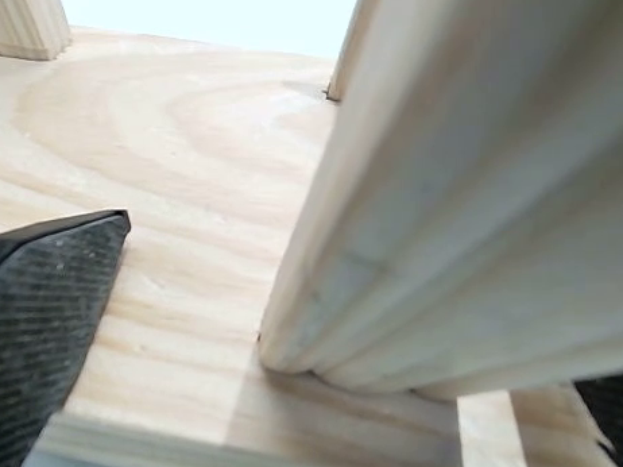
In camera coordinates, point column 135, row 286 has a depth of 9.4 centimetres.
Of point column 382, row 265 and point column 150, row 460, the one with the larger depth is point column 150, row 460.
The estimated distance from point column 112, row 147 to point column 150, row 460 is 8.9 centimetres.
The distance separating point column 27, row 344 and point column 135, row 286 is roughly 3.0 centimetres.
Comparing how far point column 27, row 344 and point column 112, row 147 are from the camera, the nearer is point column 27, row 344.
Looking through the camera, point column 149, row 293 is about 9.3 centimetres away.
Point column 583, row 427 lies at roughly 8.0 centimetres from the camera.
